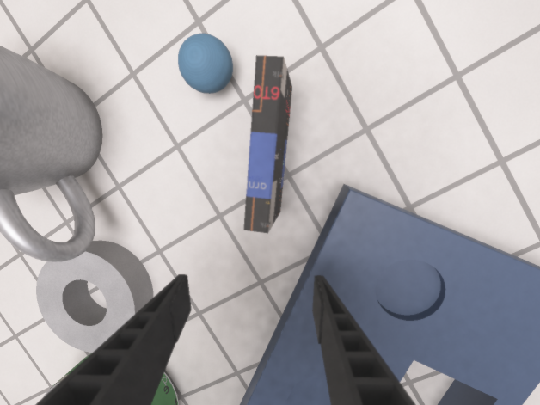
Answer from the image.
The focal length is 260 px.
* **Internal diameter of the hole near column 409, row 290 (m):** 0.032
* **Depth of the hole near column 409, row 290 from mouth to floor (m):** 0.005
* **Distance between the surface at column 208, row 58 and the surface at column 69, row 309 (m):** 0.180
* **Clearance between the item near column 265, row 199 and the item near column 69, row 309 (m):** 0.093
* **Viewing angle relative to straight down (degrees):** 14
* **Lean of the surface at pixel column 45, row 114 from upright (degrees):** 5
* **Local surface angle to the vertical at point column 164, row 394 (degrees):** 0
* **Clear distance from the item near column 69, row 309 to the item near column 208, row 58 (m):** 0.115
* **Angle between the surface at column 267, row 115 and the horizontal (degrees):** 0
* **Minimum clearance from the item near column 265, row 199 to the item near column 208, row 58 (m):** 0.020
